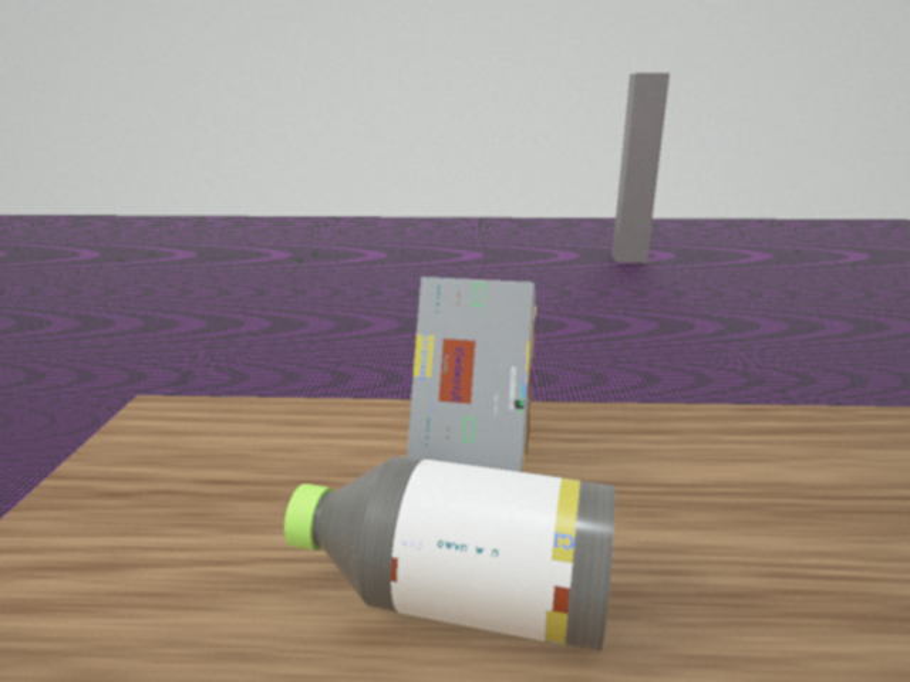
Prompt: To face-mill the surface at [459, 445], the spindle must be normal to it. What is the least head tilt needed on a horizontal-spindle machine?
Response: 27°

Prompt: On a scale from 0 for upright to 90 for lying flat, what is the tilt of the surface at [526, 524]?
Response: 59°

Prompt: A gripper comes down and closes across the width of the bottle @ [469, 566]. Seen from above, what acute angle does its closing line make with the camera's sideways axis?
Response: 76°

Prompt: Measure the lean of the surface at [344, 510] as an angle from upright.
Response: 40°

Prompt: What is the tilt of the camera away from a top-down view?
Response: 68°

